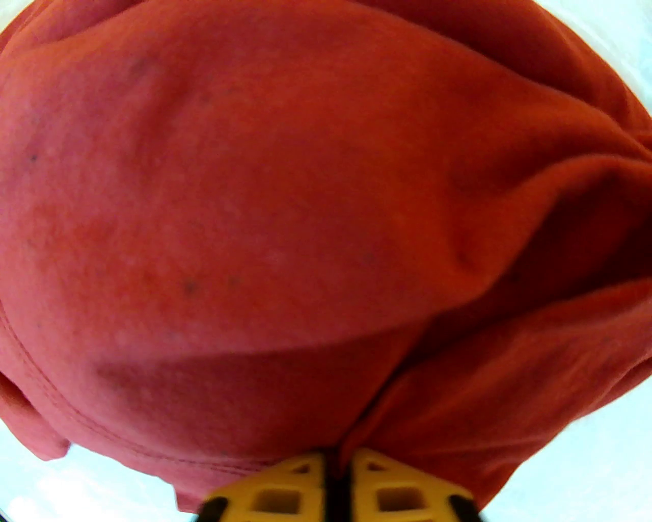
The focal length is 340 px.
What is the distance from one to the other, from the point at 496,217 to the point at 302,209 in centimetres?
4.4

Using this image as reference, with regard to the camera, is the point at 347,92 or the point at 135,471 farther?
the point at 135,471

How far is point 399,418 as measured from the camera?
8.4cm

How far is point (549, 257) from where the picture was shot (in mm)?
78

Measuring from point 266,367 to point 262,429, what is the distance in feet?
0.06

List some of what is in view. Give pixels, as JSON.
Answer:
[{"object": "red cloth", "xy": [254, 203]}]

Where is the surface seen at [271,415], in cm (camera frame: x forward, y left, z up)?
(7.9, 1.4, -3.4)

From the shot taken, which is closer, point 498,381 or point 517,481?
point 498,381

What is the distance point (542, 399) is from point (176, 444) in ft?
0.37

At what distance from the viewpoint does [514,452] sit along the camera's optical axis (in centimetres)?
9.9

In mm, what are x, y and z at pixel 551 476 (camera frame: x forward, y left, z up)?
(113, -107, -95)

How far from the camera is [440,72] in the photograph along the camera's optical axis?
6.7cm

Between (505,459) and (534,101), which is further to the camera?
(505,459)

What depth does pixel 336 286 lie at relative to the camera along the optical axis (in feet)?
0.23

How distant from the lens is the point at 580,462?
11.3 cm

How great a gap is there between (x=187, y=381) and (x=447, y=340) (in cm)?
6.7

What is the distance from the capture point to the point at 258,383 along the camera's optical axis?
0.08 m

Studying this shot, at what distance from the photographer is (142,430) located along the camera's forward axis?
0.08 m
